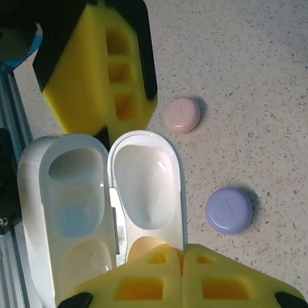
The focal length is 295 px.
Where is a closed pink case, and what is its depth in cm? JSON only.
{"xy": [182, 114], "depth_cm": 36.8}
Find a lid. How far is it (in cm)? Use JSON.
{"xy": [149, 182], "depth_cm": 8.5}
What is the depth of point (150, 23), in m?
0.487
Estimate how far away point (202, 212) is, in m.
0.332
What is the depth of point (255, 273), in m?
0.071
